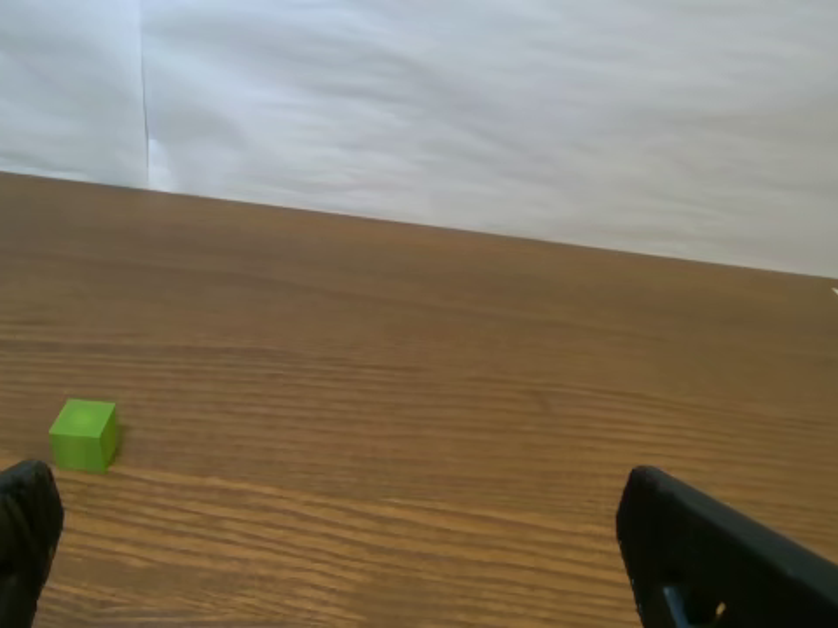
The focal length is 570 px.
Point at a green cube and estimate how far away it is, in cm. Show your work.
Location: (84, 428)
Endpoints: (79, 468), (87, 402)
Apparent span = √((87 - 79)² + (468 - 402)²) = 66 px
Real span ≈ 3.5 cm
Distance from the camera = focal length · real span / apparent span = 570 · 3.5 / 66 = 30.2 cm
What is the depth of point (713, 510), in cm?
7.9
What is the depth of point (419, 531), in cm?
29.4
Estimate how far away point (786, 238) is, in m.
0.621
